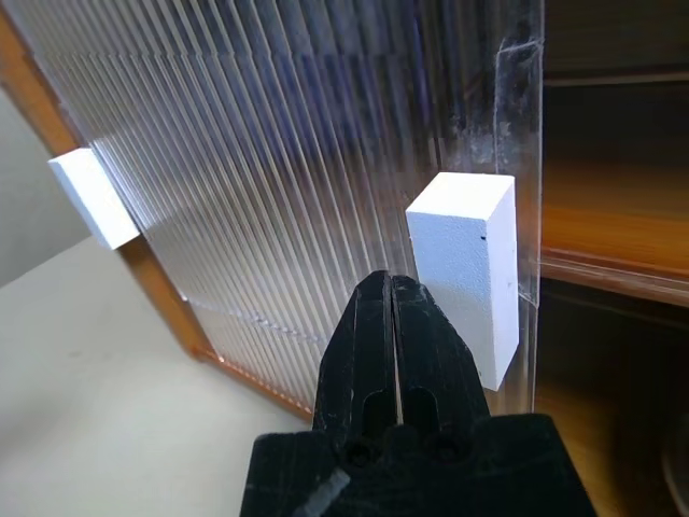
closer to camera: the spot at pixel (x=528, y=171) or the spot at pixel (x=183, y=68)? Tell me briefly.
=> Should be the spot at pixel (x=528, y=171).
closer to camera: the spot at pixel (x=259, y=458) or the spot at pixel (x=312, y=311)? Tell me briefly.
=> Should be the spot at pixel (x=259, y=458).
How far is the spot at pixel (x=177, y=101) from me, looking through this camera? Tell me briefly.
=> Its depth is about 16.3 centimetres.
Tell me the distance from the viewpoint to the spot at pixel (x=185, y=161). Tell me briefly.
=> Approximately 17.7 centimetres.
Depth to the spot at pixel (x=215, y=187), please. Tell me briefly.
=> Somewhere near 17.5 centimetres.
what is distance between the spot at pixel (x=183, y=68) and the spot at pixel (x=215, y=187)
Tell me briefly.
=> ~4.6 centimetres
